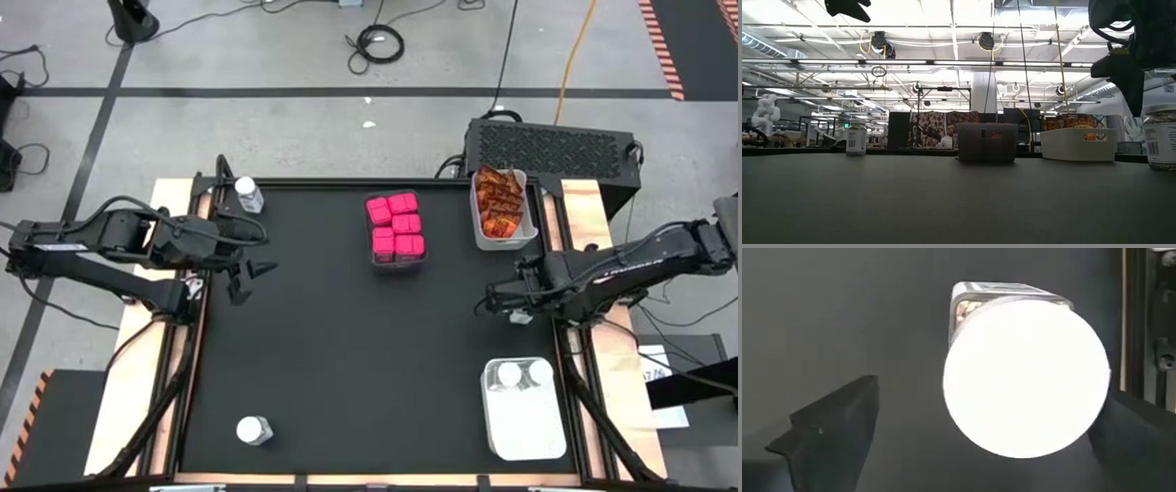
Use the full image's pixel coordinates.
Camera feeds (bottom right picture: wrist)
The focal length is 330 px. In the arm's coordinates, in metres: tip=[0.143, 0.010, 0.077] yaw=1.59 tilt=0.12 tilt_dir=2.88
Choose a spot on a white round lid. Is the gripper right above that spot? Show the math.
White round lid: pixel (1025, 376)
Where the gripper would land: (983, 389)
Offset right in the image ≈ 0.007 m
Offset up in the image ≈ 0.014 m
Image right, in the arm's axes = (cos(yaw), sin(yaw)) = (cos(1.59), sin(1.59)) = (-0.019, 1.000)
Image up, in the arm's axes = (-sin(yaw), cos(yaw)) = (-1.000, -0.019)
Move = offset right · image right + offset up · image up = 0.007 · (-0.019, 1.000) + 0.014 · (-1.000, -0.019) = (-0.014, 0.007) m
New position = tip + move = (0.143, 0.010) + (-0.014, 0.007) = (0.129, 0.017) m
Distance to move = √((-0.014)² + 0.007²) = 0.016 m
Lined up (within 0.02 m)? 0.016 < 0.02, so yes
